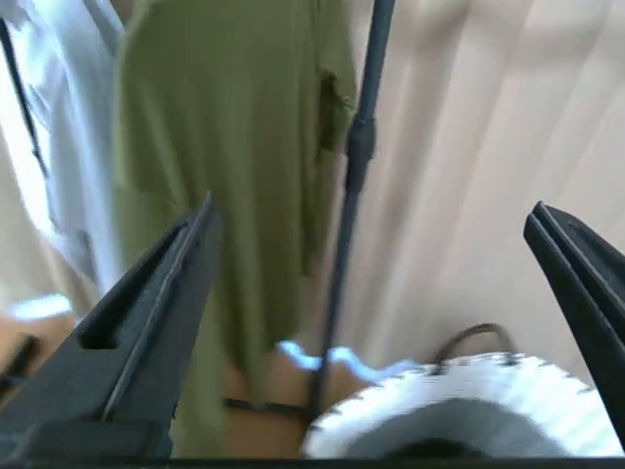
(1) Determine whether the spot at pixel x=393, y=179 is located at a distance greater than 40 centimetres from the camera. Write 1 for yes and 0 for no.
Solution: 1
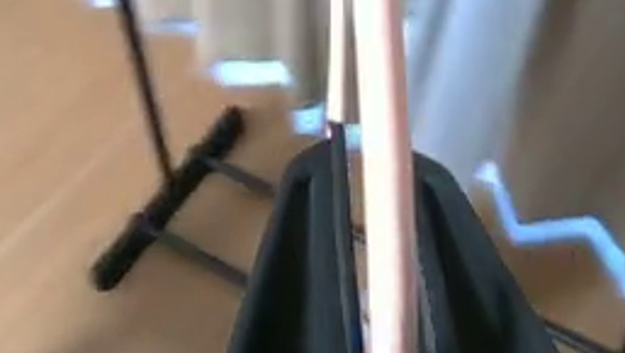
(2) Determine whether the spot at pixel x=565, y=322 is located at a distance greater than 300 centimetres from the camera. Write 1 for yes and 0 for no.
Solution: 0
